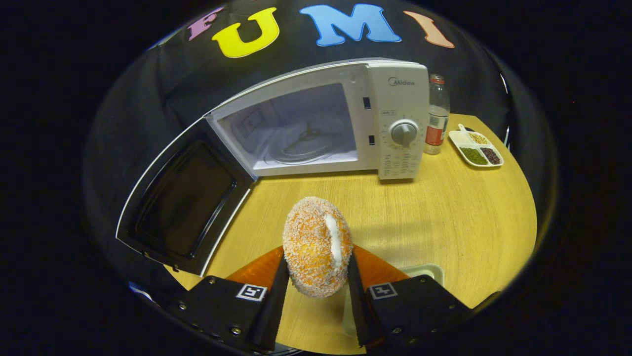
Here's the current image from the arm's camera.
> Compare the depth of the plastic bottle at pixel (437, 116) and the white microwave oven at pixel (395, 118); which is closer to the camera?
the white microwave oven
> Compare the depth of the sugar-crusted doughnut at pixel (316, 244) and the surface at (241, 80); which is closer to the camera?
the sugar-crusted doughnut at pixel (316, 244)
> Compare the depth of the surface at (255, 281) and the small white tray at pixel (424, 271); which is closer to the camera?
the surface at (255, 281)
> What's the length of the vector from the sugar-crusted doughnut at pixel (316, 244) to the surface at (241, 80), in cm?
approx. 72.2 cm
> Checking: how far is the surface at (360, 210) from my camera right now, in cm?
approx. 28.0 cm
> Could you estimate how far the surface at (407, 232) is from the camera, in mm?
approx. 222 mm
